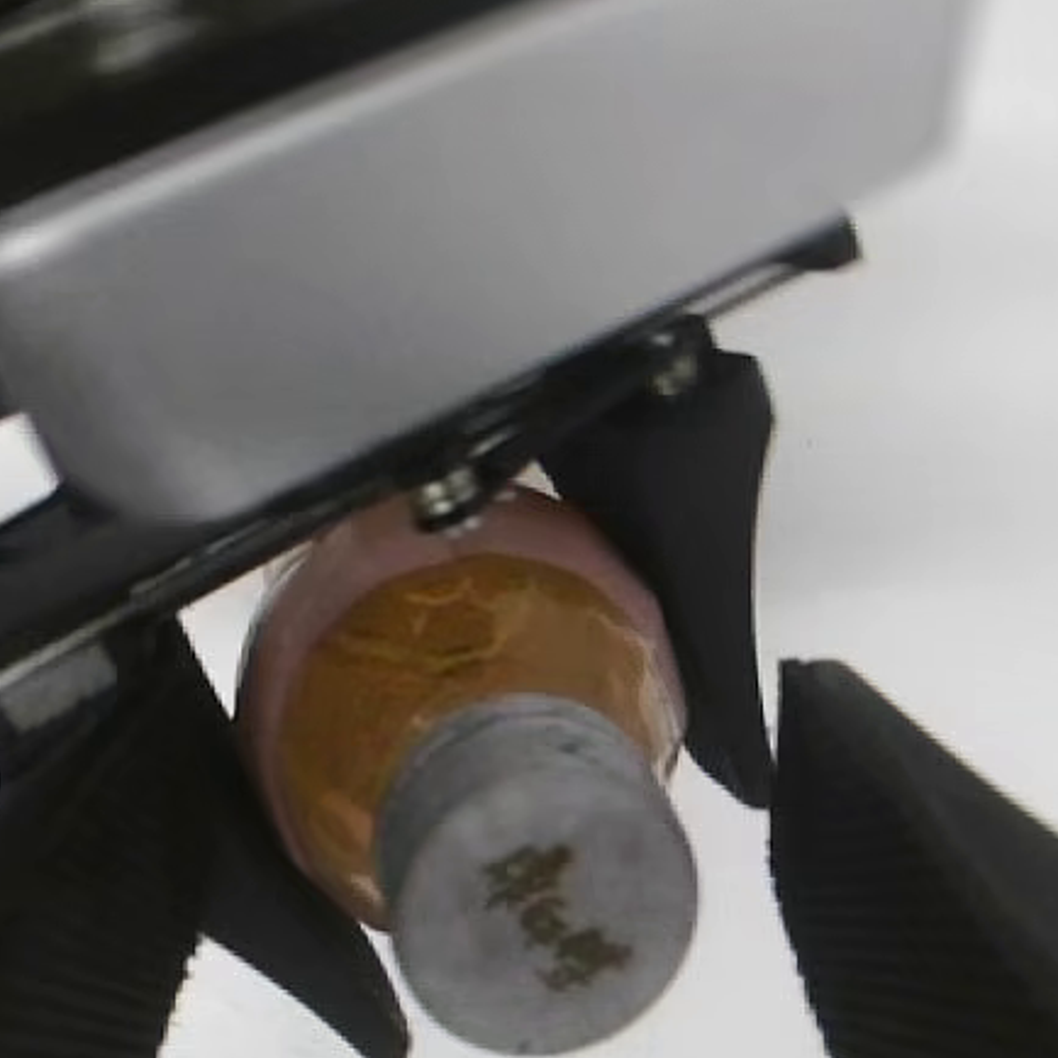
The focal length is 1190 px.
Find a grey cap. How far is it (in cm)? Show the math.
Location: (537, 869)
Endpoints: (498, 701), (576, 1046)
Size in pixels = √((576 − 498)² + (1046 − 701)²) = 354 px
Physical size ≈ 3.0 cm
Depth = focal length × physical size ÷ size in pixels = 1190 × 3.0 ÷ 354 = 10.1 cm
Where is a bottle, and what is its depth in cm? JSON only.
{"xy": [461, 708], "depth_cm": 11.5}
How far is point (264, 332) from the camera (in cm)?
6.3
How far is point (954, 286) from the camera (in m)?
0.333
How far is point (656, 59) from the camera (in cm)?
6.5
